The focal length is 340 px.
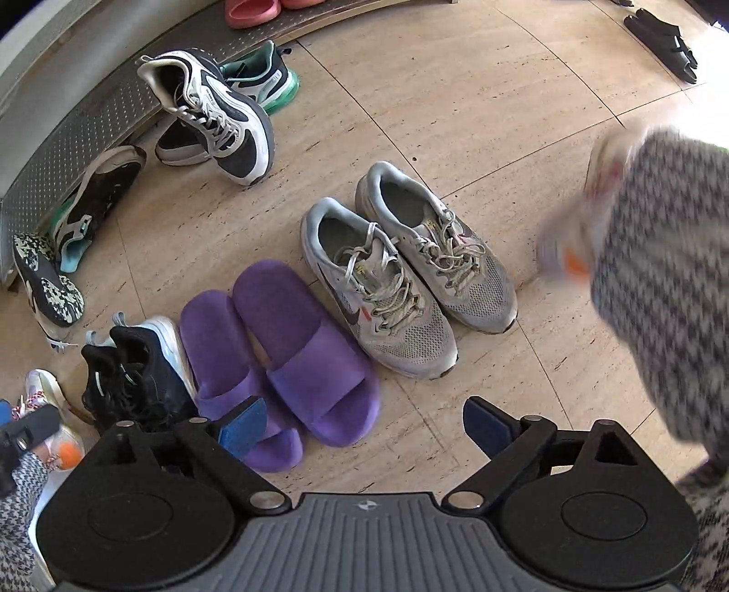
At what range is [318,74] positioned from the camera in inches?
18.17

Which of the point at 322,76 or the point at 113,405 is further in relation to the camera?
the point at 322,76

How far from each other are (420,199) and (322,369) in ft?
0.695

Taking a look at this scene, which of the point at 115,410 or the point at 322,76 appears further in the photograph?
the point at 322,76

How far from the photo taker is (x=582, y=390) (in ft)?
1.280

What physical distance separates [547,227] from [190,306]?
49.3cm

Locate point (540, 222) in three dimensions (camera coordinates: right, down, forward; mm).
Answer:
(238, -132, 418)

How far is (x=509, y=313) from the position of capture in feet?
1.204

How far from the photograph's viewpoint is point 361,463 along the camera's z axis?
0.389 m

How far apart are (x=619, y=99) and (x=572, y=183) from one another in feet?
1.020

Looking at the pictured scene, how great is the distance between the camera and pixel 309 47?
0.471m

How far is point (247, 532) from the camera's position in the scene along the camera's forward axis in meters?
0.046

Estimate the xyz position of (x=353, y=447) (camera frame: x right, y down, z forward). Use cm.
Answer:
(-2.0, 16.0, 39.1)

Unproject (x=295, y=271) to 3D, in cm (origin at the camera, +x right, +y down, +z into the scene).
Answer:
(-9.6, -5.8, 42.2)

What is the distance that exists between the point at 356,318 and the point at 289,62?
19.33 inches

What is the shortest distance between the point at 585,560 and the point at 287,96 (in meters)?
0.566

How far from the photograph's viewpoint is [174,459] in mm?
75

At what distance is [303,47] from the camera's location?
18.56 inches

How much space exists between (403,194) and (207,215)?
0.954 feet

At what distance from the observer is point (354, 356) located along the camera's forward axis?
36.3 centimetres

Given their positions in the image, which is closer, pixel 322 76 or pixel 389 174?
pixel 389 174
